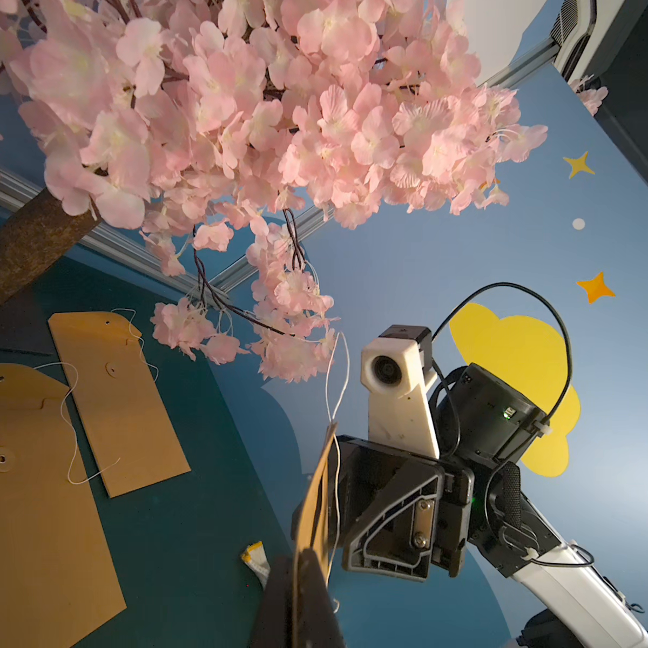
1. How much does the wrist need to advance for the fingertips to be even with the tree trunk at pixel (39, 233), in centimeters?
30.0
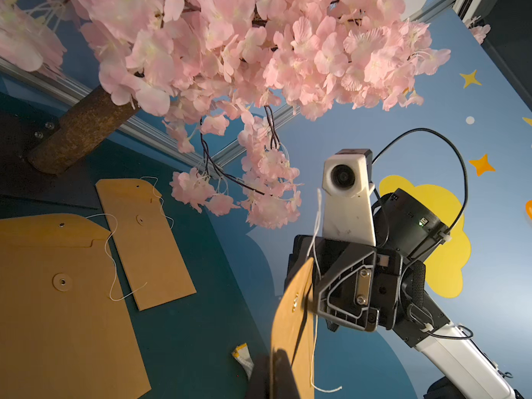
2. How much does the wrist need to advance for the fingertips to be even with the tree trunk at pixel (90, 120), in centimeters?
30.1
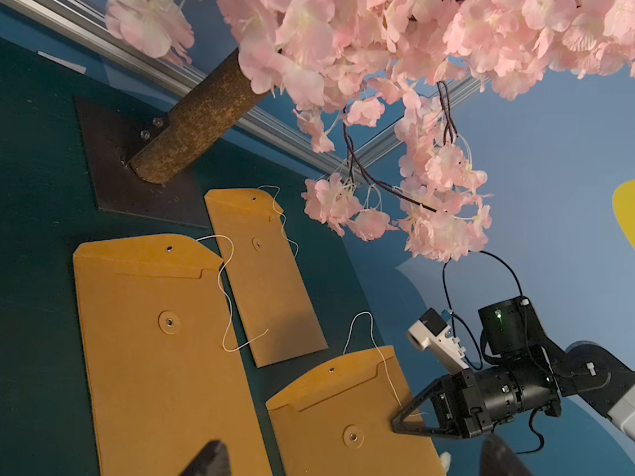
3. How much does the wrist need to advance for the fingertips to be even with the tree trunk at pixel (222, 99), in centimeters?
33.4
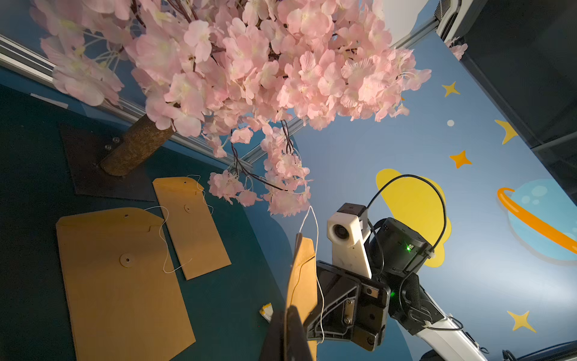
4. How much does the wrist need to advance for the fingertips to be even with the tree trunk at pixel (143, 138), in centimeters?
29.9
